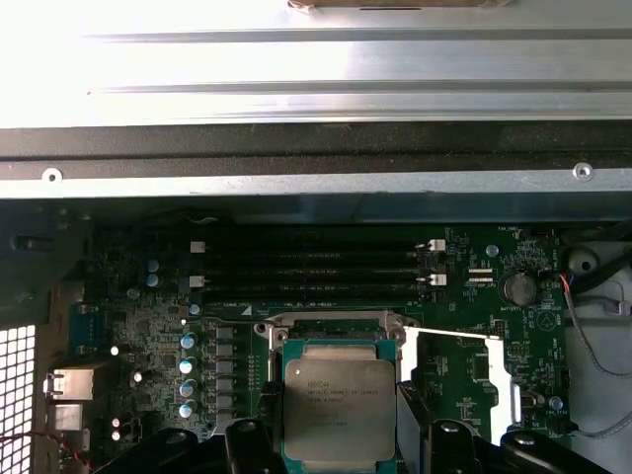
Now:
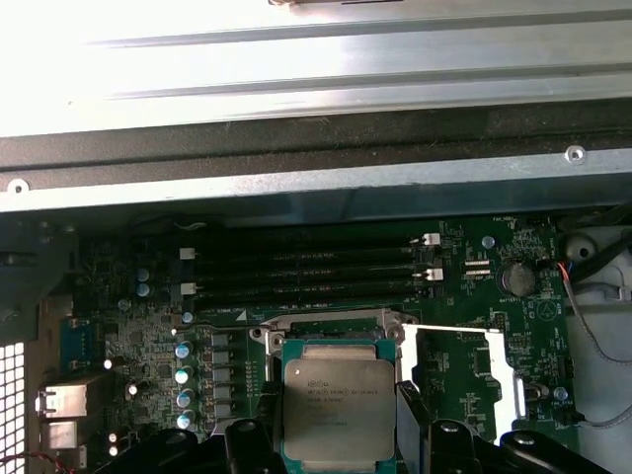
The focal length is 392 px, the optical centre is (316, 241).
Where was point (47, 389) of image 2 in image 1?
[56, 372]
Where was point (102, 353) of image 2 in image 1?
[109, 339]
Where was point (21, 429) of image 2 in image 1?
[29, 408]
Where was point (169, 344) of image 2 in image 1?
[175, 334]
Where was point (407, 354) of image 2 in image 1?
[407, 356]
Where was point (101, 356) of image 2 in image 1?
[108, 343]
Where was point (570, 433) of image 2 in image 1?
[563, 441]
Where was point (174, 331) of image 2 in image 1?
[181, 322]
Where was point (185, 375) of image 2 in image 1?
[189, 366]
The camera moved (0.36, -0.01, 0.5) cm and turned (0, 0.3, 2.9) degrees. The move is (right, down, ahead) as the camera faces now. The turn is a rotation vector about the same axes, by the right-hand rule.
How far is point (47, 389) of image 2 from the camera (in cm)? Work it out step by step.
Match in image 1: (56, 372)
Lens distortion: small
Without the rotation = (56, 372) rotated by (0, -0.3, -2.9) degrees = (60, 386)
Disparity in x = 60 − 47 = 13 px
Pixels from centre = 60 − 316 = -256 px
Depth = (focal length × move right − pixels from centre × move ahead) ÷ disparity = (392 × 0.36 − (-256) × 0.5) ÷ 13 = (141.12 − (-128)) ÷ 13 = 269.12 ÷ 13 = 20.7 cm
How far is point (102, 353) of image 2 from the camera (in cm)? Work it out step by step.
Match in image 1: (109, 339)
Lens distortion: small
Without the rotation = (109, 339) rotated by (0, -0.3, -2.9) degrees = (112, 350)
Disparity in x = 112 − 102 = 10 px
Pixels from centre = 112 − 316 = -204 px
Depth = (focal length × move right − pixels from centre × move ahead) ÷ disparity = (392 × 0.36 − (-204) × 0.5) ÷ 10 = (141.12 − (-102)) ÷ 10 = 243.12 ÷ 10 = 24.3 cm
